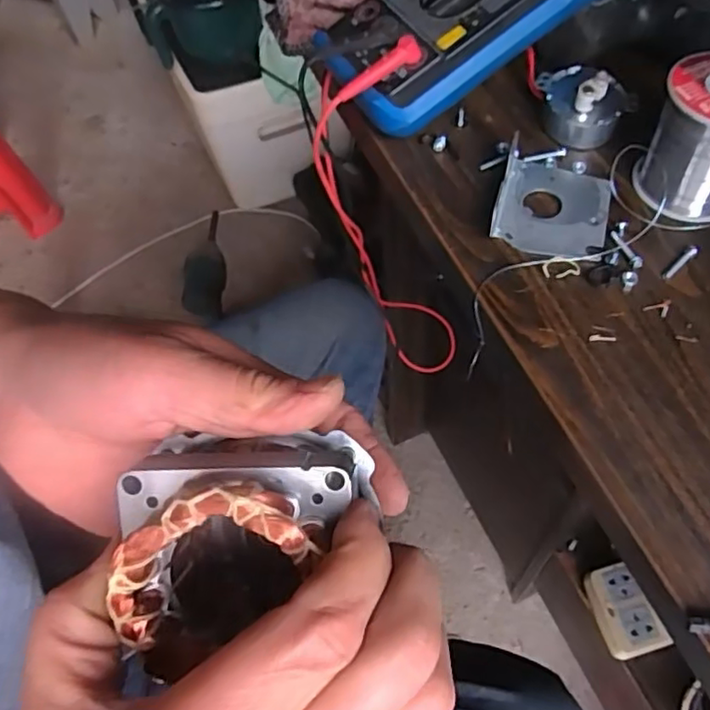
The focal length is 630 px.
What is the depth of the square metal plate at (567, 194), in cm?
35.8
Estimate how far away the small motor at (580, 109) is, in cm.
38.7
